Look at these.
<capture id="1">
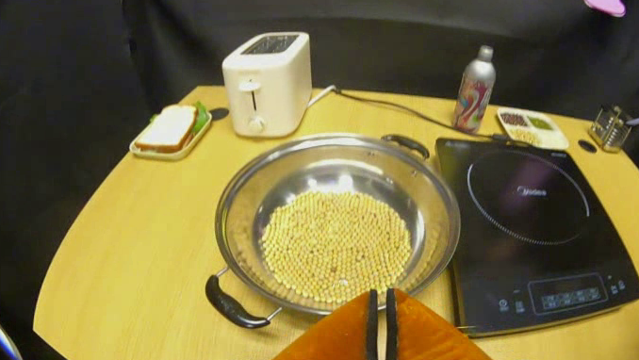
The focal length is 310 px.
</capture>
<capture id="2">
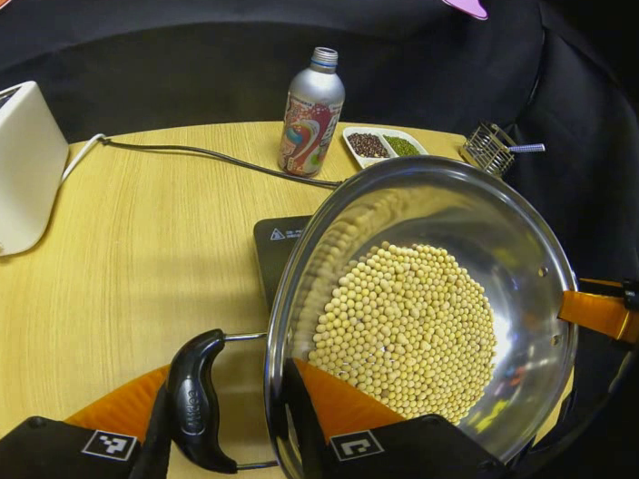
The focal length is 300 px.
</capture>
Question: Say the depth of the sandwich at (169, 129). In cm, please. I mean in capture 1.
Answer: 49.5

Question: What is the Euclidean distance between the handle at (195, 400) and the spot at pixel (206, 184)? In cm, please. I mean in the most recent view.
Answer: 29.3

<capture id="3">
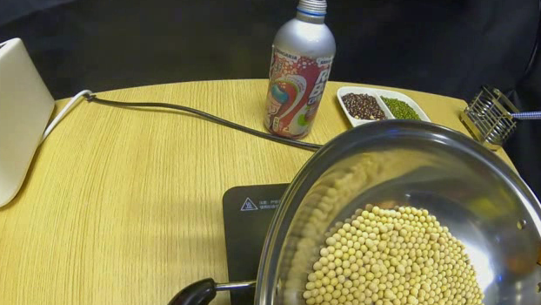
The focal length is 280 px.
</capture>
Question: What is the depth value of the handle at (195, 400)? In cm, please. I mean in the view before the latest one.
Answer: 9.7

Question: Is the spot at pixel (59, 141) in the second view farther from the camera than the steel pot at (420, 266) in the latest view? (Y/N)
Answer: Y.

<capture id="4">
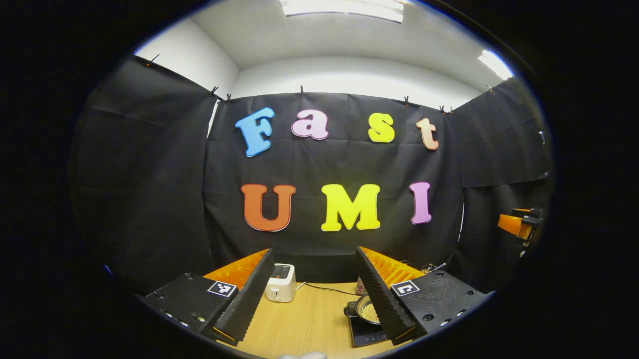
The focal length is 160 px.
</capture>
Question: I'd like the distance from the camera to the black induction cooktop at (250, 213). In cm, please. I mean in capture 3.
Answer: 22.4

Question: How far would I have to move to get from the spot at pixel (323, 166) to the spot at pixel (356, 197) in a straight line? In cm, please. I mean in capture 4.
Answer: 26.5

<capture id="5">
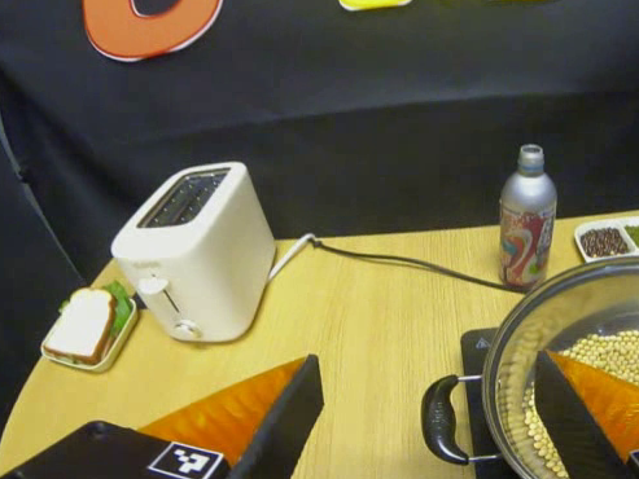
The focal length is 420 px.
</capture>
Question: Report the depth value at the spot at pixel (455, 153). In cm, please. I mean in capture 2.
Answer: 53.5

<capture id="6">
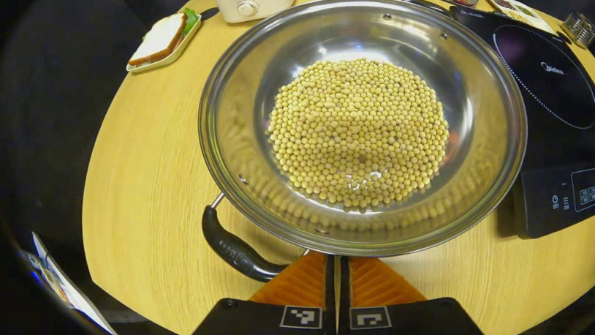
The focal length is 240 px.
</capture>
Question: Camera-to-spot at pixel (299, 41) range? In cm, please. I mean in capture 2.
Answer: 40.7

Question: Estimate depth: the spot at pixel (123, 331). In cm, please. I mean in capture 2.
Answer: 20.6

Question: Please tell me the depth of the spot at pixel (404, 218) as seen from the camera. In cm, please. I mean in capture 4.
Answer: 86.5

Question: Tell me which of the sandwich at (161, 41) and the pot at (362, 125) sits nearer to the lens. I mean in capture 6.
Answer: pot

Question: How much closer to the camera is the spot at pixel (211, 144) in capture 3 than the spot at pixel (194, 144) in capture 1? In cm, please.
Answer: 19.6

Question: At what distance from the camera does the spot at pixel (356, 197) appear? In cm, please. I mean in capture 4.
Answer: 86.4

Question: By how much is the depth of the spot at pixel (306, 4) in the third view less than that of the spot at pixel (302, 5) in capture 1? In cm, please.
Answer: 38.0

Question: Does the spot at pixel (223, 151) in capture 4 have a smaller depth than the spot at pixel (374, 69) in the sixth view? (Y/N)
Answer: N.

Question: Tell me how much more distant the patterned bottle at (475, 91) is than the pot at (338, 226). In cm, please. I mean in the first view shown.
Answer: 8.6

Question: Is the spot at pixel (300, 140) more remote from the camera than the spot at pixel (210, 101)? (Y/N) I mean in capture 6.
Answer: Y.

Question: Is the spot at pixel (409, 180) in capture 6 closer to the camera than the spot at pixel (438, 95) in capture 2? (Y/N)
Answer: Y.

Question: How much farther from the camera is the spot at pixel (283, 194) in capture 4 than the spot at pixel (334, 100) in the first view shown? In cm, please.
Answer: 20.8

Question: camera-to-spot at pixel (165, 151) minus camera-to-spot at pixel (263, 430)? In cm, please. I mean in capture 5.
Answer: 57.4

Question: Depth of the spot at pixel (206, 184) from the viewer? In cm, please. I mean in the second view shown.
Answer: 32.9

